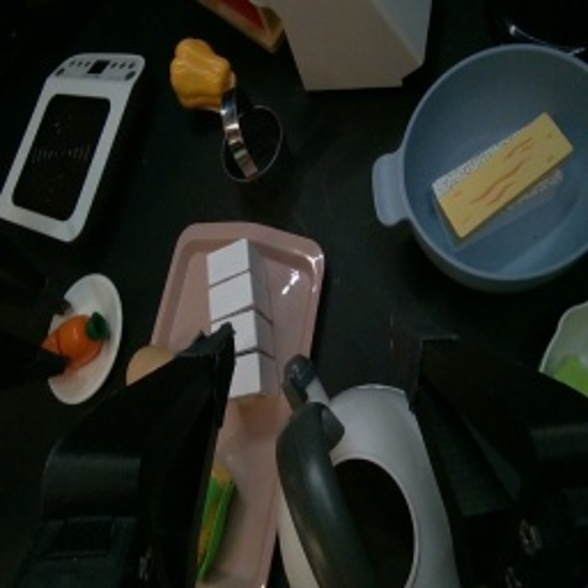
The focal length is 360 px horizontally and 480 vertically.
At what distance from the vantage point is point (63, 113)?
44.5 cm

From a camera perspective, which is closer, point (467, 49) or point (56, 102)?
point (467, 49)

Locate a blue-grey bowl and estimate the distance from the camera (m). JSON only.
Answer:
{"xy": [494, 161], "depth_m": 0.258}

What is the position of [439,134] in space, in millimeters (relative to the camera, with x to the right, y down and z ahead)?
(111, -91, 277)

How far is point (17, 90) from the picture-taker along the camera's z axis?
569 millimetres

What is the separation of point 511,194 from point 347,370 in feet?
0.491

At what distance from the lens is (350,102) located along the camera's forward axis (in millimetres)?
346

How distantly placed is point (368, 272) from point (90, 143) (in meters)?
0.335

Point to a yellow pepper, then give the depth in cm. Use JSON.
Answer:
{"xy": [203, 74], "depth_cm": 36.8}

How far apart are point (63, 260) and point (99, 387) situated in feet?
0.481

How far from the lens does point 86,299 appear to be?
15.34 inches

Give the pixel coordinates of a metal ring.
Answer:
[249, 143]

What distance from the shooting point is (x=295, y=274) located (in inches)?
12.56

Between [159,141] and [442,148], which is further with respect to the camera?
[159,141]

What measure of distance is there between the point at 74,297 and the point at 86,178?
10.0 centimetres

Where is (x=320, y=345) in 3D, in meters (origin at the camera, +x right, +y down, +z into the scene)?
(0.020, 0.033, 0.295)

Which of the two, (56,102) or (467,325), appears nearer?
(467,325)

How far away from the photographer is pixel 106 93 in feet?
1.380

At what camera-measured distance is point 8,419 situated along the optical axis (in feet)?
1.293

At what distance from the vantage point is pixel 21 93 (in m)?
0.562
